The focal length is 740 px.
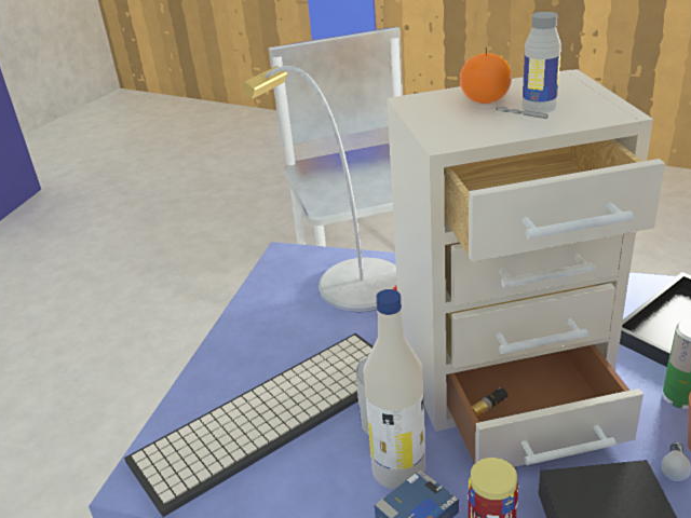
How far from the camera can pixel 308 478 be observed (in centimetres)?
105.3

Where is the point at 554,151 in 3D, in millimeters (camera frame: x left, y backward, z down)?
(-294, -1048, -151)

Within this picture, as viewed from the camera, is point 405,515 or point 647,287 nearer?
point 405,515

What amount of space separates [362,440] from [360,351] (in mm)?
187

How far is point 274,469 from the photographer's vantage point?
107.1cm

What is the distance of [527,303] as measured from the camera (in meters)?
1.00

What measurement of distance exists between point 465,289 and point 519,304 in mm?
88

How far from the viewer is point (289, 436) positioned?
1.11 meters

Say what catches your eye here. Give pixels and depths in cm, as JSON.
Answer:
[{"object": "jar", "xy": [492, 489], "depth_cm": 87.5}, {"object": "battery", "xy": [489, 401], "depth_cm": 110.0}, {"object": "bulb", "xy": [676, 463], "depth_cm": 98.1}]

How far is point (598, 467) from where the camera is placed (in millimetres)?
969

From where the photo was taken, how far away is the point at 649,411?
43.62 inches

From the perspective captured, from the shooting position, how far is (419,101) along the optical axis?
101.3cm

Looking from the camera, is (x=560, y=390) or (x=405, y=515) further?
(x=560, y=390)

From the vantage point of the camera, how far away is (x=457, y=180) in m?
0.89

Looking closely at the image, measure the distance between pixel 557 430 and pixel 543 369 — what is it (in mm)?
188

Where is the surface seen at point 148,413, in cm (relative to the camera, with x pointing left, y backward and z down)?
(57.9, -218.4, 45.6)

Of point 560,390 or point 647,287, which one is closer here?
point 560,390

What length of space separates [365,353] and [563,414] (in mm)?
370
